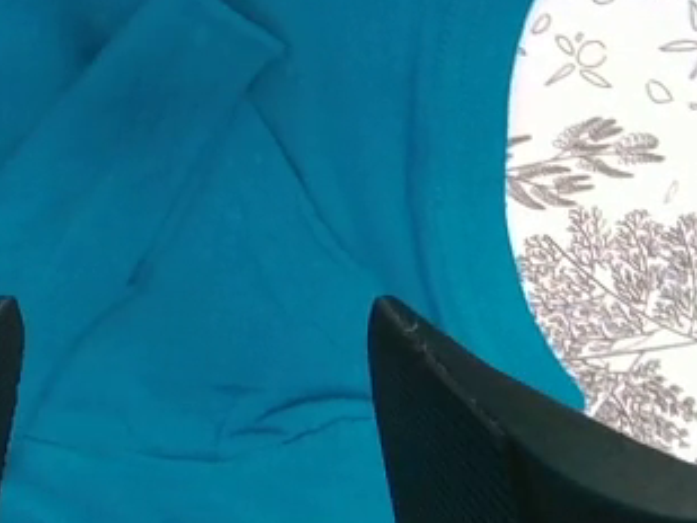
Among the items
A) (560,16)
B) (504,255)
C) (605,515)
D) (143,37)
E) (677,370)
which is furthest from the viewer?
(677,370)

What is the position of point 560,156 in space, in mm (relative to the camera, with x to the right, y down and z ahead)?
(62, -32, 275)

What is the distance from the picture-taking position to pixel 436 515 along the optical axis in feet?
0.37

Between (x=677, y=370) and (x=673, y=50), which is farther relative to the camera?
(x=677, y=370)

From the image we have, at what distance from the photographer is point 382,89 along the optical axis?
10.07 inches

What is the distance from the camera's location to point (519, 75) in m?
0.26

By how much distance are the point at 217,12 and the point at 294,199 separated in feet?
0.19

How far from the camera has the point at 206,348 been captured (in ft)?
0.90

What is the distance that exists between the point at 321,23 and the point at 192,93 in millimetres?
41

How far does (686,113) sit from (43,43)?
18.8 cm

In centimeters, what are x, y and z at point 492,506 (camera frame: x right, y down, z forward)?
(1.4, 2.4, 9.1)

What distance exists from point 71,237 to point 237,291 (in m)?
0.05

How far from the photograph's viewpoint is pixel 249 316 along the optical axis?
0.899ft

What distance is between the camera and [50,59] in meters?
0.23

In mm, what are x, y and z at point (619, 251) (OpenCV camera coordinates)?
(82, -4, 290)

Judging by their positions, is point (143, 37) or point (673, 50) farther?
point (673, 50)

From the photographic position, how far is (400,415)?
13.1 cm

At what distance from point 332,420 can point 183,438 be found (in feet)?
0.16

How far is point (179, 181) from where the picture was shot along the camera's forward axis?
0.26 metres

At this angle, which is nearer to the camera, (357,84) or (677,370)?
(357,84)

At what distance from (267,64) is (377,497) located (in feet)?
0.49

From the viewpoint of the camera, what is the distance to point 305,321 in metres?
0.28

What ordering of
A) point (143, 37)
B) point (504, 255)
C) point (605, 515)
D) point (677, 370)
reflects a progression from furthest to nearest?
point (677, 370), point (504, 255), point (143, 37), point (605, 515)
